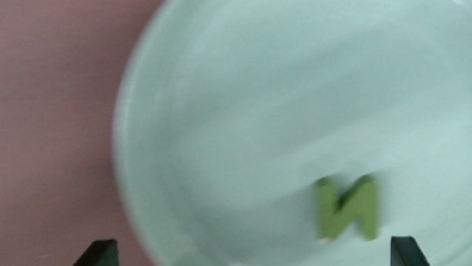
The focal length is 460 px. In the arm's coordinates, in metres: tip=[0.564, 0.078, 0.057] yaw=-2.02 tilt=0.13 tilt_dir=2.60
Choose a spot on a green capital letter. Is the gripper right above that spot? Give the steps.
Green capital letter: at (358, 204)
Going straight down, the gripper lands at: (262, 174)
Gap right in the picture: about 0.045 m
Gap up in the picture: about -0.014 m
Picture right, in the arm's axes = (cos(yaw), sin(yaw)) = (cos(-2.02), sin(-2.02)) = (-0.434, -0.901)
Picture up, in the arm's axes = (-sin(yaw), cos(yaw)) = (0.901, -0.434)
Move = gap right * picture right + gap up * picture up = 0.045 * (-0.434, -0.901) + (-0.014) * (0.901, -0.434) = (-0.032, -0.034) m
Target = tip + move = (0.564, 0.078) + (-0.032, -0.034) = (0.532, 0.044) m
Distance to move = sqrt((-0.032)^2 + (-0.034)^2) = 0.047 m
Lined up (within 0.02 m)? 0.047 >= 0.02, so no
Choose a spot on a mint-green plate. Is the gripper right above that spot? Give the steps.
Mint-green plate: at (347, 45)
Going straight down, the gripper lands at: (262, 174)
Gap right in the picture: about 0.038 m
Gap up in the picture: about 0.061 m
Picture right, in the arm's axes = (cos(yaw), sin(yaw)) = (cos(-2.02), sin(-2.02)) = (-0.434, -0.901)
Picture up, in the arm's axes = (-sin(yaw), cos(yaw)) = (0.901, -0.434)
Move = gap right * picture right + gap up * picture up = 0.038 * (-0.434, -0.901) + 0.061 * (0.901, -0.434) = (0.038, -0.061) m
Target = tip + move = (0.564, 0.078) + (0.038, -0.061) = (0.602, 0.017) m
Distance to move = sqrt(0.038^2 + (-0.061)^2) = 0.072 m
Lined up (within 0.02 m)? 0.072 >= 0.02, so no
